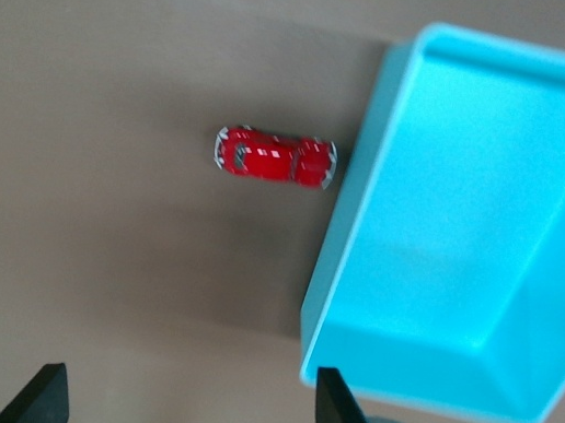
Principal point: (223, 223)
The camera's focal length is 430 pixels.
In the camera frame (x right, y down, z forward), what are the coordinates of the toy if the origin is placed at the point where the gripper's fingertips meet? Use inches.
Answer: 2.3, -4.8, 9.0
